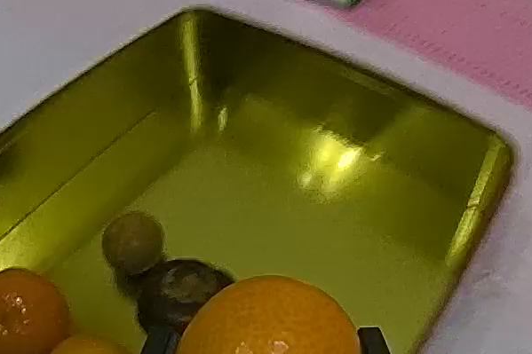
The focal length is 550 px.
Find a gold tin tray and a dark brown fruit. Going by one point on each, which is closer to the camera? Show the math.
Gold tin tray: at (274, 156), depth ≈ 26.1 cm
Dark brown fruit: at (176, 288), depth ≈ 19.1 cm
Depths: 19.1 < 26.1
Answer: dark brown fruit
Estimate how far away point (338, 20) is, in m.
0.34
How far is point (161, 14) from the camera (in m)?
0.35
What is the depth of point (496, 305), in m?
0.21
